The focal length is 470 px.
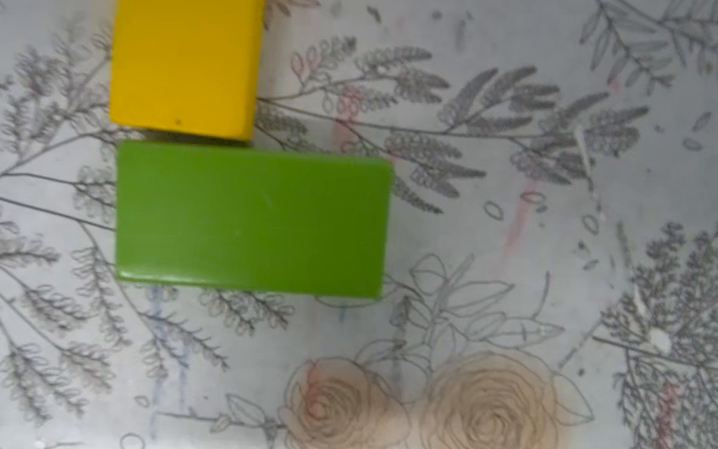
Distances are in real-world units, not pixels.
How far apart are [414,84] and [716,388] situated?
10.9 centimetres

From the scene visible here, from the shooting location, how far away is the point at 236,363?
11.8 cm

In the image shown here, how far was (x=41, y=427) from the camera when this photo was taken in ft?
0.37

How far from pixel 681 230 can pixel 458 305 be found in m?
0.06

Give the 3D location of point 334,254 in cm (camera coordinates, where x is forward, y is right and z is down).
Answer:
(10.3, -0.6, 0.6)

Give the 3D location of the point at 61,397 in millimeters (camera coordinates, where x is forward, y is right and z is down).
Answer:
(114, -79, 43)

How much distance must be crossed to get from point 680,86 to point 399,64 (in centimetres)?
6.8

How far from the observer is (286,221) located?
0.10 meters

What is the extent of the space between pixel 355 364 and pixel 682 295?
0.280ft

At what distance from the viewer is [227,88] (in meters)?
0.10

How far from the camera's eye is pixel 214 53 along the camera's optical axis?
0.311 feet

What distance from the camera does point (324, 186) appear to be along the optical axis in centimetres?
10.0

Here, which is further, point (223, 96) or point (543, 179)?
point (543, 179)

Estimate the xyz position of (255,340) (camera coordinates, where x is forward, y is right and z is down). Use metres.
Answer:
(0.118, -0.027, 0.028)

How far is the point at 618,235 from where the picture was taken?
0.414 ft

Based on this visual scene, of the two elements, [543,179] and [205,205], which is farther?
[543,179]

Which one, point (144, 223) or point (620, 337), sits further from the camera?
point (620, 337)

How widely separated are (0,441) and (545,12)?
17.2 cm

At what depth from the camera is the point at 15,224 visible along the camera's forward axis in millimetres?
107

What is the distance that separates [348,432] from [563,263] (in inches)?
2.70

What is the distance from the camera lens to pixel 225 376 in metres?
0.12
